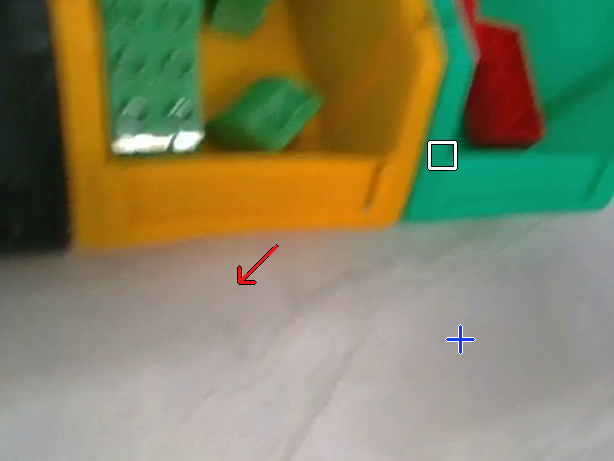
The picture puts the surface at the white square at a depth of 22 cm.
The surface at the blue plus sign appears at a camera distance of 26 cm.
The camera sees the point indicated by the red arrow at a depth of 23 cm.
